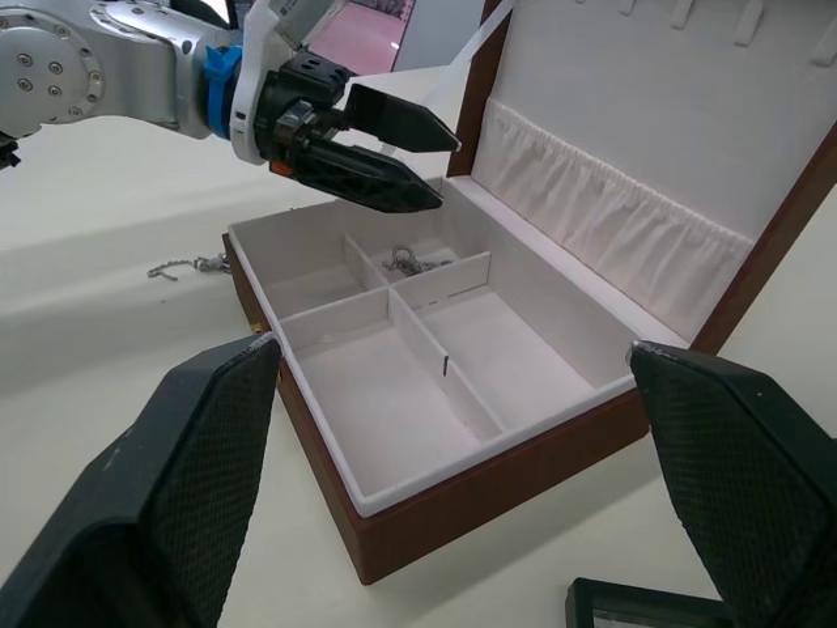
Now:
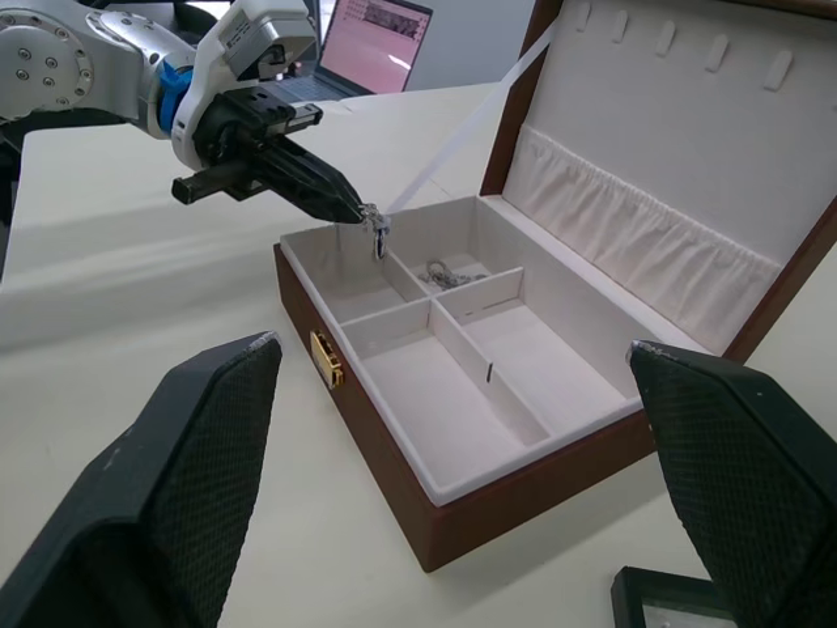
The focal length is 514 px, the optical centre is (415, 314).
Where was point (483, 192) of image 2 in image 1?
[450, 173]
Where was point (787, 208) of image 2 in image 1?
[761, 178]
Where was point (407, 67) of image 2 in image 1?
[395, 46]
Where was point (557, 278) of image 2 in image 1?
[524, 262]
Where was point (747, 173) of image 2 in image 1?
[717, 141]
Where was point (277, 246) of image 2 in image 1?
[226, 236]
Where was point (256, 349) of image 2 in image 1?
on the gripper
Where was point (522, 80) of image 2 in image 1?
[485, 49]
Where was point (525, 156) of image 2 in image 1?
[491, 132]
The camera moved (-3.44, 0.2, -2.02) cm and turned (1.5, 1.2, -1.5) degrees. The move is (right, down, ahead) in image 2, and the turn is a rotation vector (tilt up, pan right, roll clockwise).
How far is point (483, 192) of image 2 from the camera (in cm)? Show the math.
In image 1: (450, 173)
Lens distortion: small
Corrected for the turn = (450, 173) rotated by (-1.5, -1.2, 1.5) degrees = (442, 188)
Parallax in x = 442 - 483 = -41 px
Pixels from centre = 442 - 415 = 27 px
Depth = (focal length * move right - pixels from centre * move ahead) / parallax = (514 * (-3.44) - 27 * (-2.02)) / (-41) = (-1768.16 - (-54.54)) / (-41) = -1713.62 / (-41) = 41.8 cm
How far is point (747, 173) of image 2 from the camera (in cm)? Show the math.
In image 1: (717, 141)
Lens distortion: small
Corrected for the turn = (717, 141) rotated by (-1.5, -1.2, 1.5) degrees = (704, 165)
Parallax in x = 704 - 747 = -43 px
Pixels from centre = 704 - 415 = 289 px
Depth = (focal length * move right - pixels from centre * move ahead) / parallax = (514 * (-3.44) - 289 * (-2.02)) / (-43) = (-1768.16 - (-583.78)) / (-43) = -1184.38 / (-43) = 27.5 cm
